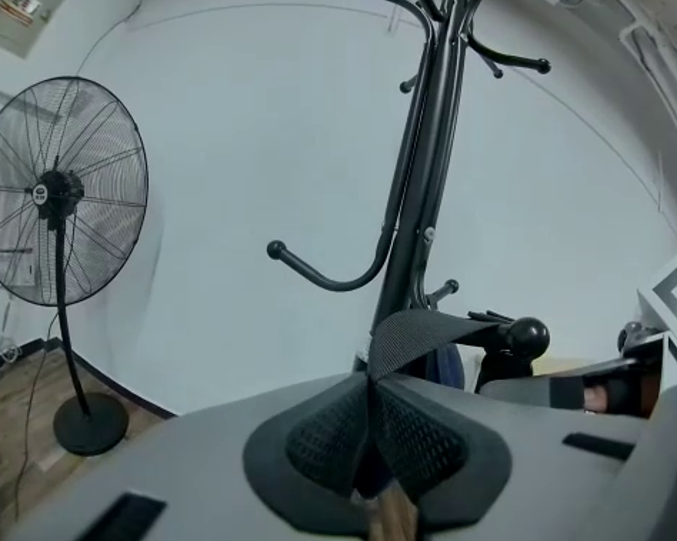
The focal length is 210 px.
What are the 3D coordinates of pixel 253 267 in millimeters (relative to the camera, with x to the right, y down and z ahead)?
(-314, -10, 791)

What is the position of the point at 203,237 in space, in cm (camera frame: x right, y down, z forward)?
(-52.0, -12.4, 78.0)

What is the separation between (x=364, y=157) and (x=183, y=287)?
2.849ft

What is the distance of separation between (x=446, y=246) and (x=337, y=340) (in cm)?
56.6

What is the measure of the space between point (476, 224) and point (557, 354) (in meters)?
1.020

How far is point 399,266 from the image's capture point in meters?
0.196

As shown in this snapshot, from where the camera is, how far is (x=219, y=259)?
788mm

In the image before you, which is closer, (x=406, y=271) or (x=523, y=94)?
(x=406, y=271)

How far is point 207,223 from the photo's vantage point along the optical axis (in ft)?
2.539

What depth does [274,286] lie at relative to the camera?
0.799 meters

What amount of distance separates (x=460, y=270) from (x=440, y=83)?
75.4 cm

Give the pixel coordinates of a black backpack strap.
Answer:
[416, 333]

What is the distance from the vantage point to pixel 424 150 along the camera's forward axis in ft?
0.611

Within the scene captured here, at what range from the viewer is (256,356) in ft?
2.737

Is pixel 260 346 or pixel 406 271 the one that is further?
pixel 260 346

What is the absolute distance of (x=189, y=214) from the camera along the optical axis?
30.36 inches

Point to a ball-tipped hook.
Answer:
(527,336)

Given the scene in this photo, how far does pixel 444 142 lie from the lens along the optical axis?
7.30 inches

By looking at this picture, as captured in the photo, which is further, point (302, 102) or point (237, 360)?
point (237, 360)
